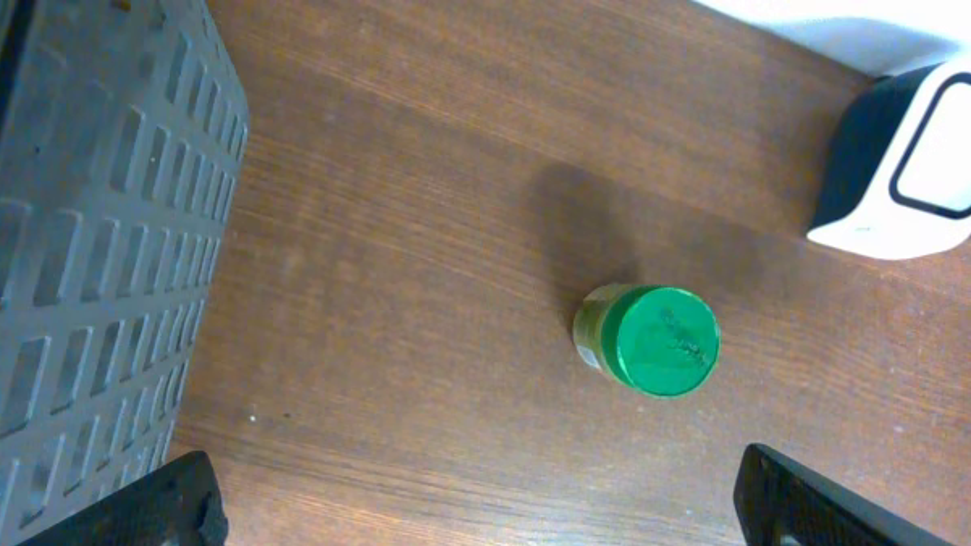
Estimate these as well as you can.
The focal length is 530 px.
I need the distance from the fingertips to the gray basket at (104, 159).
[1] 8.8cm [2] 15.2cm

[2] 15.2cm

